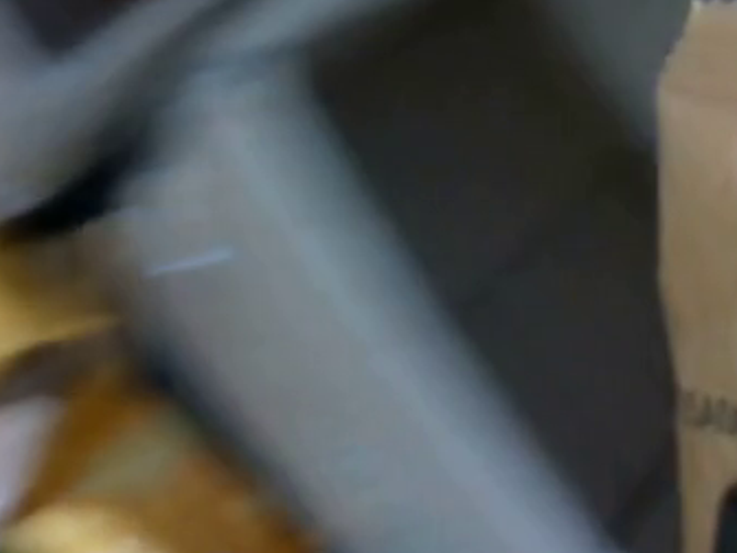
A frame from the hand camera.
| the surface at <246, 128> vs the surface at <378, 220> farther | surface at <378, 220> |
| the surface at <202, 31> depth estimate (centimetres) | 27.1 |
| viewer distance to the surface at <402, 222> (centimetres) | 43.0 |
